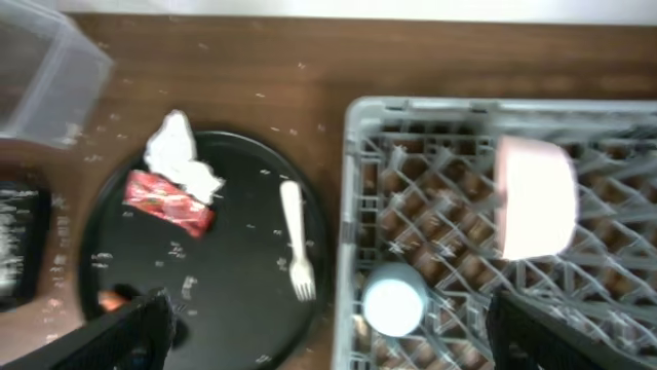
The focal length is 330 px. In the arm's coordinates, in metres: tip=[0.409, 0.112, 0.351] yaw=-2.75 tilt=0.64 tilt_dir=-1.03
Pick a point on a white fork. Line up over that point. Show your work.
White fork: pixel (302, 275)
Spot straight below the gripper: (354, 267)
Offset right in the picture ≈ -0.069 m
Offset up in the picture ≈ -0.014 m
Picture right, in the arm's axes = (cos(yaw), sin(yaw)) = (cos(-2.75), sin(-2.75)) = (-0.924, -0.382)
Picture up, in the arm's axes = (-sin(yaw), cos(yaw)) = (0.382, -0.924)
Move = offset right * picture right + offset up * picture up = -0.069 * (-0.924, -0.382) + (-0.014) * (0.382, -0.924) = (0.058, 0.039) m
New position = tip + move = (0.409, 0.112) + (0.058, 0.039) = (0.467, 0.151) m
Distance to move = sqrt(0.058^2 + 0.039^2) = 0.070 m
Lined up before moving (within 0.02 m)? 0.070 >= 0.02, so no
